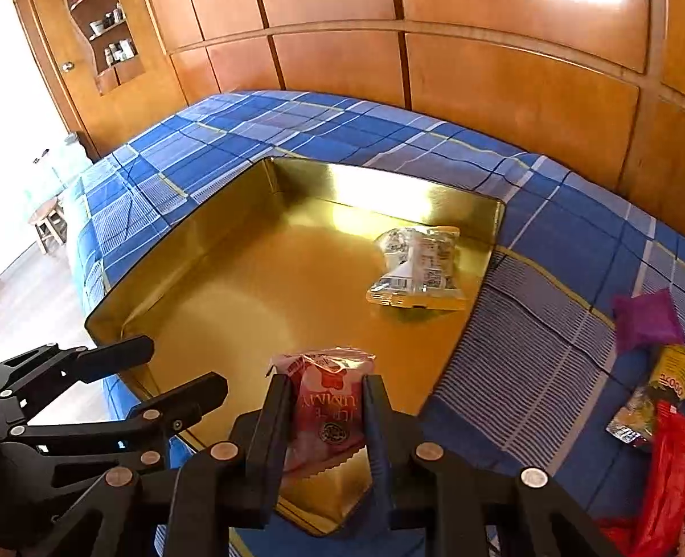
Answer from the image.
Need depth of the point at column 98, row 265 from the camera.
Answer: 387 mm or so.
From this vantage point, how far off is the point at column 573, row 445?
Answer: Close to 179 mm.
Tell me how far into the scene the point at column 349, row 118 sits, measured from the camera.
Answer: Roughly 550 mm from the viewpoint.
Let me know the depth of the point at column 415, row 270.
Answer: It's roughly 255 mm from the lens.
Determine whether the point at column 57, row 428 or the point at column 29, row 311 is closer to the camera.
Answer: The point at column 57, row 428, I think.
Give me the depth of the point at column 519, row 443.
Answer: It's 187 mm away.
